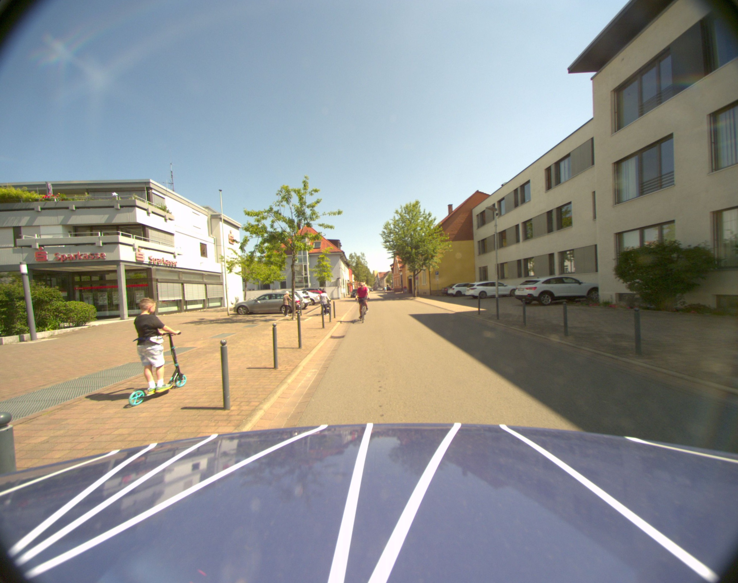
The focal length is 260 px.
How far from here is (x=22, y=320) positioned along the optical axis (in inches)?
411

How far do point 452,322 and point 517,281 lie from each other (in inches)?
680

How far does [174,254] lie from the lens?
19231 millimetres

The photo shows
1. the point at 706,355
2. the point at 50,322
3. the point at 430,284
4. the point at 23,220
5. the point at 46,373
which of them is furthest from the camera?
the point at 430,284

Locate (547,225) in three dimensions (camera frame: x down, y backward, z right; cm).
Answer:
(-538, -2016, 1376)

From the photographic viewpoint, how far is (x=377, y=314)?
15451 millimetres

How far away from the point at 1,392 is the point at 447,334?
10030 mm

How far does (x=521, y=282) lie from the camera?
23961mm

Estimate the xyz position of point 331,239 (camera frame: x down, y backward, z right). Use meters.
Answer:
(-9.25, -44.08, -6.68)

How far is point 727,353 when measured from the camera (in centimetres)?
504

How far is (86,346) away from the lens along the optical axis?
28.1 feet

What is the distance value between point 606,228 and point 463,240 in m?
21.5

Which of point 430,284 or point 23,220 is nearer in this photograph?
point 23,220

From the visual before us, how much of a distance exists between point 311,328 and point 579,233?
720 inches

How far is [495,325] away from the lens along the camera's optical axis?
9824mm

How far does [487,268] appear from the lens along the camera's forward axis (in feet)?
111

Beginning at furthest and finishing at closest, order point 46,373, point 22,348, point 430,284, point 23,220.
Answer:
point 430,284, point 23,220, point 22,348, point 46,373

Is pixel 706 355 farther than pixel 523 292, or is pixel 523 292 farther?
pixel 523 292

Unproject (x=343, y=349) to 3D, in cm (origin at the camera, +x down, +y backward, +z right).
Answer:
(158, -739, -76)

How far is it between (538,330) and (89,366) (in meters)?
12.4

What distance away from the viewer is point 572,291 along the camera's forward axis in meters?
13.9

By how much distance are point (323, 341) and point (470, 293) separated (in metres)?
17.4

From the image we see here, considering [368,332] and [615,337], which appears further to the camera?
[368,332]
